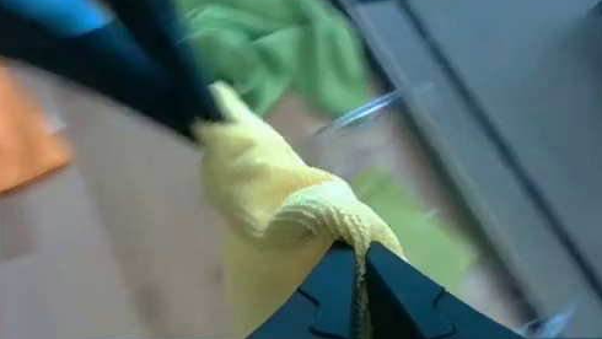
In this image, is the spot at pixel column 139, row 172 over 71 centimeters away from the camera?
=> No.
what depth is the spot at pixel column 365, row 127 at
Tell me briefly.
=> Maybe 50 centimeters.
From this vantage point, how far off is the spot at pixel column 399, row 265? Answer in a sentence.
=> It's roughly 9 centimeters from the lens.
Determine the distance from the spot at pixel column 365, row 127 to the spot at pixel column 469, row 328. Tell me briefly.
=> Looks like 45 centimeters.
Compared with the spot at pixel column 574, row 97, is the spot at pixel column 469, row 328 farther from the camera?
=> No.
